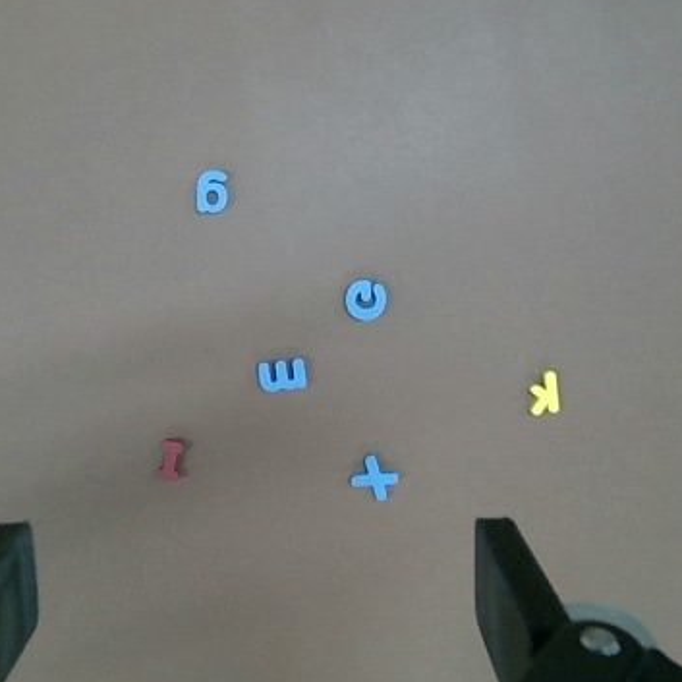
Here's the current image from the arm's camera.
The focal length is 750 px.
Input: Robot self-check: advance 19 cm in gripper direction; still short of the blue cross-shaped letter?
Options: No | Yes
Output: Yes
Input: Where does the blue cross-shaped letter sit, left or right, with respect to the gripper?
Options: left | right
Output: right
